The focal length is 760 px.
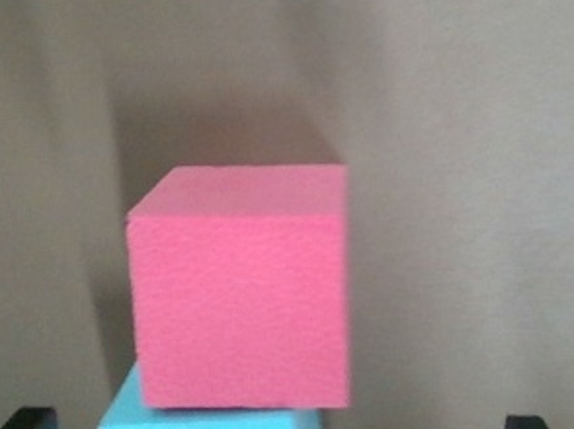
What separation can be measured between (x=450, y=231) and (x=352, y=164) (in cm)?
4.2

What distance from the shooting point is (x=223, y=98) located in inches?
10.16

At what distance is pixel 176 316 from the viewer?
0.209 meters

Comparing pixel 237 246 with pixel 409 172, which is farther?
pixel 409 172

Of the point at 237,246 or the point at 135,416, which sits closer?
the point at 237,246

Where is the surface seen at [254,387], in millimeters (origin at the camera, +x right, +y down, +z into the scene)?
(-9, 47, 213)

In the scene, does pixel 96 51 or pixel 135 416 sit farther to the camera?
pixel 96 51

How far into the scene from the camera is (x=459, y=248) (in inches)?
10.45

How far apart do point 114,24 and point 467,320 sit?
0.161 meters

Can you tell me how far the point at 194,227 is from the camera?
0.662ft

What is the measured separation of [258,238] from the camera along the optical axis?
7.92 inches

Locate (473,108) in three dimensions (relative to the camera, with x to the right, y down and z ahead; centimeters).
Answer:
(6.3, -3.6, 25.1)

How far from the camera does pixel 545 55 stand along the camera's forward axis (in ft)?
0.801

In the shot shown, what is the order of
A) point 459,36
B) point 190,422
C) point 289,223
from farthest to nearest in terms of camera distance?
point 459,36 → point 190,422 → point 289,223

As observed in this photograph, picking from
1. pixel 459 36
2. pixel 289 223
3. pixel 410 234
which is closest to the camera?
pixel 289 223

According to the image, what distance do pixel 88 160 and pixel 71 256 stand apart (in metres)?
0.037

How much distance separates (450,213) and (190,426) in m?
0.112

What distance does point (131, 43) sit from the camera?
0.839ft

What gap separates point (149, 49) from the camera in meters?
0.256

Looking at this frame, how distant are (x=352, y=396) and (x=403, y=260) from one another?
2.23 inches

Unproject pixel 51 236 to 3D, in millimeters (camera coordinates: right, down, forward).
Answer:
(-84, 8, 278)

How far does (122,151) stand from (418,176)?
0.340 ft

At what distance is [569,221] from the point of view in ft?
0.850
